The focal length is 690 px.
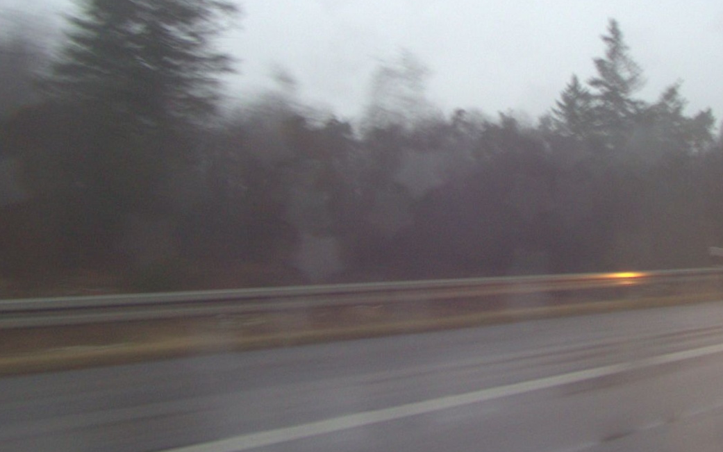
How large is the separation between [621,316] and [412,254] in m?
19.3

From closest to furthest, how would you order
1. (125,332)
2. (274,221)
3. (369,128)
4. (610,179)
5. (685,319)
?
(685,319), (125,332), (610,179), (274,221), (369,128)

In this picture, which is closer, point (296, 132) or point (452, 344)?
point (452, 344)

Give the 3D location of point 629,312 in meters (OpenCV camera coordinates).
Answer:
(5.50, 1.70, 13.60)

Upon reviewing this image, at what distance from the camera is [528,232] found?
29.1 metres

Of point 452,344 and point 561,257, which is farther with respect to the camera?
point 561,257

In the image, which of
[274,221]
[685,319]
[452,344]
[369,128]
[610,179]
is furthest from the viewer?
[369,128]

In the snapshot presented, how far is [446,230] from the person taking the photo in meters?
36.4

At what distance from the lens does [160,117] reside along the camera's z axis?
5088cm

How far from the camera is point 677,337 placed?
989 cm

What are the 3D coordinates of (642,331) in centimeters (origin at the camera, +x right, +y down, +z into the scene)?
(443, 161, 1044)

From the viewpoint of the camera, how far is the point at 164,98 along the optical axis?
51444 millimetres

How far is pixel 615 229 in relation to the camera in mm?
31582

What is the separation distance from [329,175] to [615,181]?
20.6 metres

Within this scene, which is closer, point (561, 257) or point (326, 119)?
point (561, 257)

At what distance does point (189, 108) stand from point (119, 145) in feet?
18.5

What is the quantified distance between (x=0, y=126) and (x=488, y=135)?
40.5 m

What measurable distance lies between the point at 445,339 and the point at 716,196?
58710mm

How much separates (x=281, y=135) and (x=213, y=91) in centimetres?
649

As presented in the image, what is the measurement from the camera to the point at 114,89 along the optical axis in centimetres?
5232

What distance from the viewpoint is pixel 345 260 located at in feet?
104

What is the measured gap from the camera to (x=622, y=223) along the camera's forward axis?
3385 cm

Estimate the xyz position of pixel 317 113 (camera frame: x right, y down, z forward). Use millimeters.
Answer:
(-2787, -7158, 46261)
